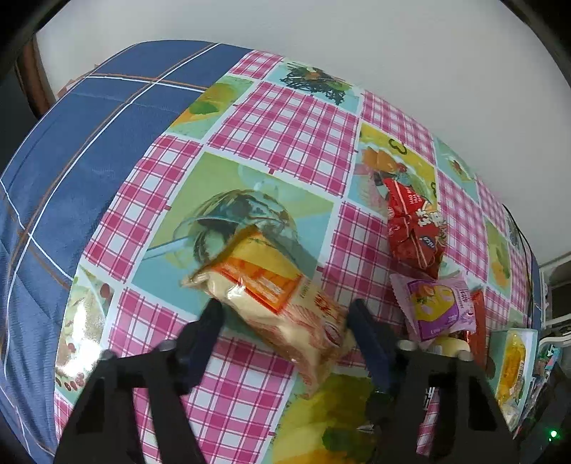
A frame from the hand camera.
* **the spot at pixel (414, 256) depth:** 12.9 cm
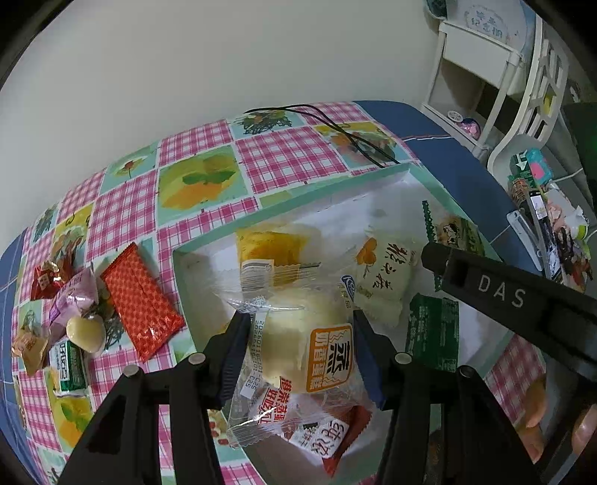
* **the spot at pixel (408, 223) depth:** 23.4 cm
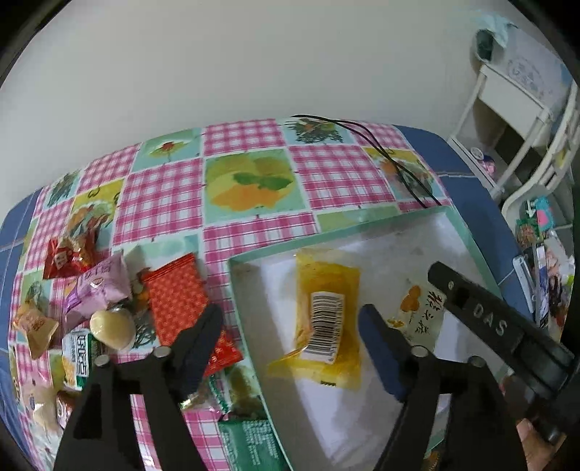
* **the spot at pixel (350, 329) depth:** 14.5 cm
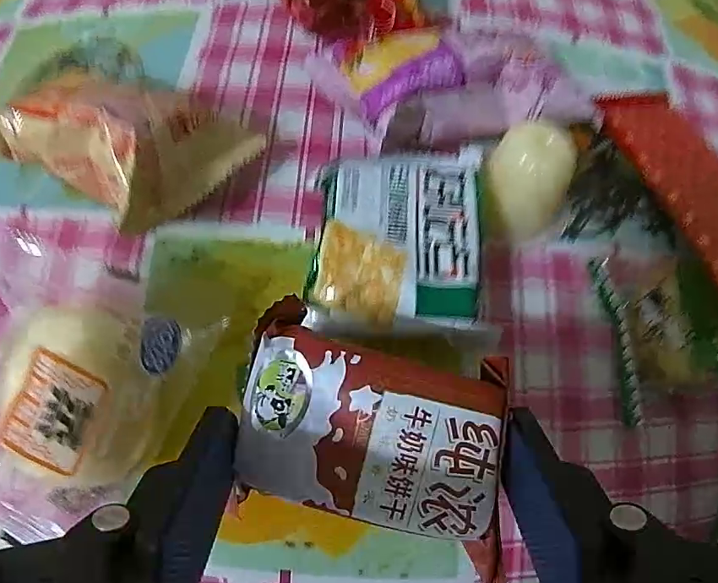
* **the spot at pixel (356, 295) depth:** 15.5 cm
